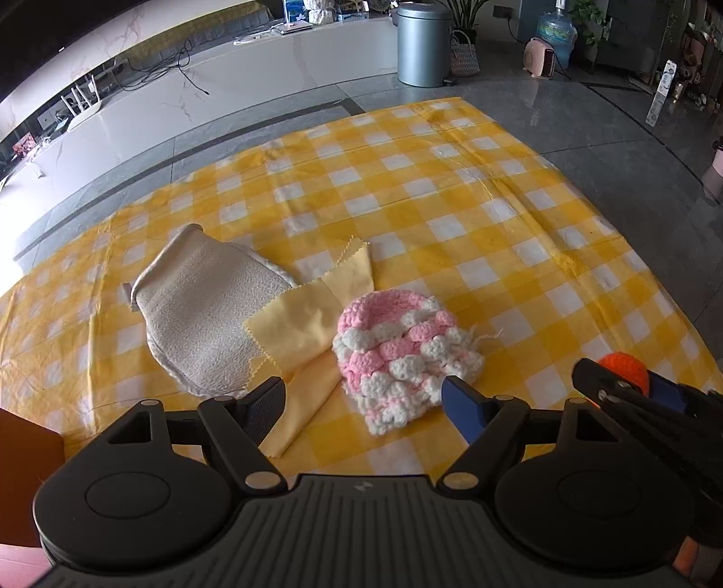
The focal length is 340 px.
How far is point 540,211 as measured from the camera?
0.315 m

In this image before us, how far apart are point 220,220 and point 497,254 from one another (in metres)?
0.280

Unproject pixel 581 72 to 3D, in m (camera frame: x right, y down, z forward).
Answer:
(1.574, -1.650, 1.620)

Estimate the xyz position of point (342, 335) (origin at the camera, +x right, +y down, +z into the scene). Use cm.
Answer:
(-1.3, 2.2, 22.0)

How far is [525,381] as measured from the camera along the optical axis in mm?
228

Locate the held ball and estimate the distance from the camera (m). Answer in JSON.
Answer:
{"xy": [626, 369], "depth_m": 0.141}

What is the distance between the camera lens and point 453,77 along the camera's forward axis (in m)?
1.335

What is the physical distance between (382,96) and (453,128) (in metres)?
1.103

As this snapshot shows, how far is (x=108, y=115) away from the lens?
99.0 centimetres

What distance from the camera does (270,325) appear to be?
0.814 feet

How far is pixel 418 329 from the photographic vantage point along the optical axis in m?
0.218

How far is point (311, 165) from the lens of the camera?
368 millimetres

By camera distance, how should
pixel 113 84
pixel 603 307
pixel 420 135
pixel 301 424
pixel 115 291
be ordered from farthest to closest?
pixel 113 84 > pixel 420 135 > pixel 115 291 > pixel 603 307 > pixel 301 424

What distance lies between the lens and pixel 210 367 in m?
0.234

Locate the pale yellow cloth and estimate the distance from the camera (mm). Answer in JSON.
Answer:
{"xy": [312, 317], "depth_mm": 257}

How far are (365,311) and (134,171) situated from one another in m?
1.485

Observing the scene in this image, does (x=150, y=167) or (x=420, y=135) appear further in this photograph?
(x=150, y=167)

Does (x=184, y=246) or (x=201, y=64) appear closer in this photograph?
(x=184, y=246)

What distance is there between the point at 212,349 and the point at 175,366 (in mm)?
40

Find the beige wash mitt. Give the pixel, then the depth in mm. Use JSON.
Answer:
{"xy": [204, 312], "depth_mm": 265}
